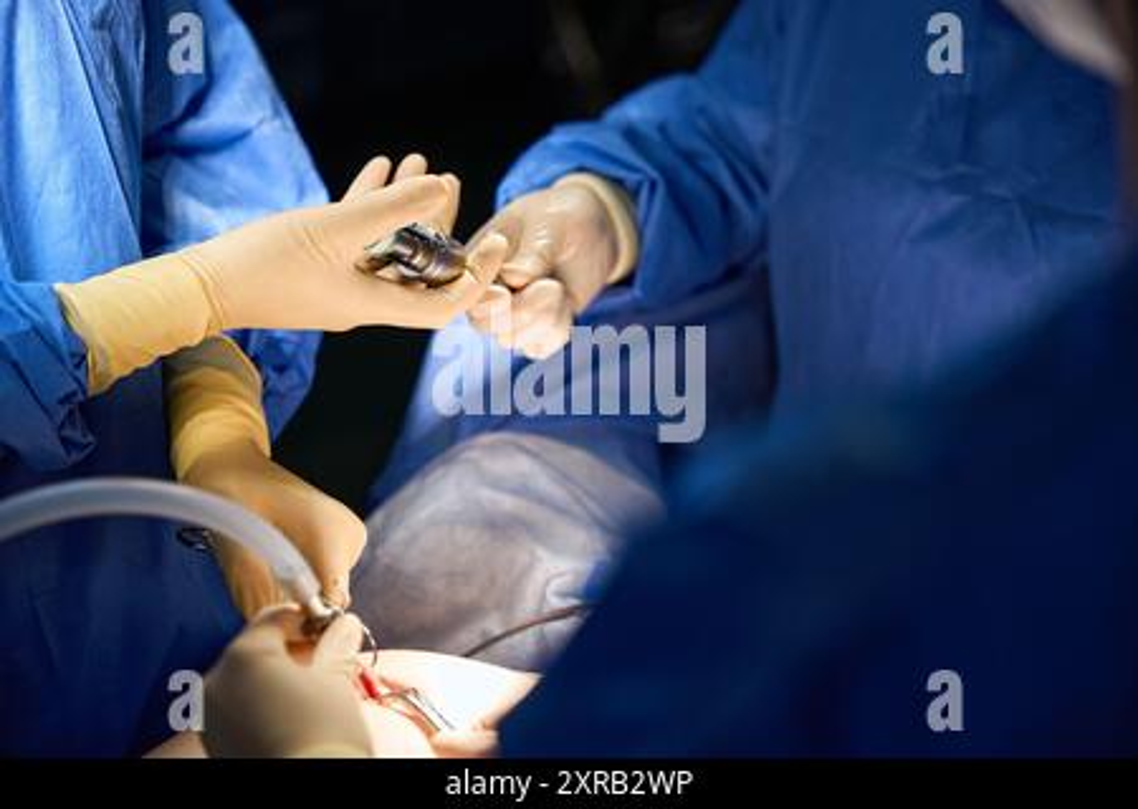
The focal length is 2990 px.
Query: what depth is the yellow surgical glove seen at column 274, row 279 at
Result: around 1.66 m
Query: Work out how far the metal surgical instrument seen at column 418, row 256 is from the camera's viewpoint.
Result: around 1.67 m
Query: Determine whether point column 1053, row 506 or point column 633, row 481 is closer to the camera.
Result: point column 1053, row 506
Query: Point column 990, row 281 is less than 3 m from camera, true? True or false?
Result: true
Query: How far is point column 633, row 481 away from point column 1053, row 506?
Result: around 0.74 m
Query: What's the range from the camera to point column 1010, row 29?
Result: around 1.86 m
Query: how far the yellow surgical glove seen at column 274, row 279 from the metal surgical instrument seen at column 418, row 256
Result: around 0.08 m
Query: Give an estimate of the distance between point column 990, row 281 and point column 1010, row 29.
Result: around 0.16 m
